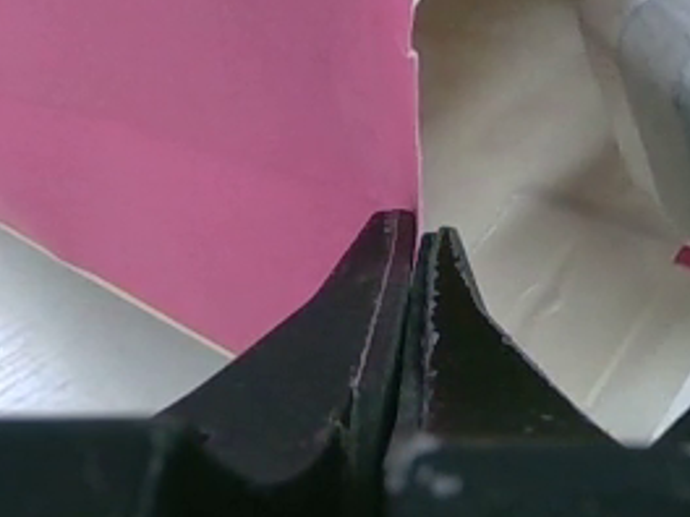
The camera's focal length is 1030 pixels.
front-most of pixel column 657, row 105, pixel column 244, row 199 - Pixel column 657, row 105.
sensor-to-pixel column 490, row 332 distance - 101 millimetres.
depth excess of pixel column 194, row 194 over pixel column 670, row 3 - 67 millimetres.
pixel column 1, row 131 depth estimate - 214 millimetres.
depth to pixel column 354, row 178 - 145 millimetres.
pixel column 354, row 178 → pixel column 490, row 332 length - 50 millimetres.
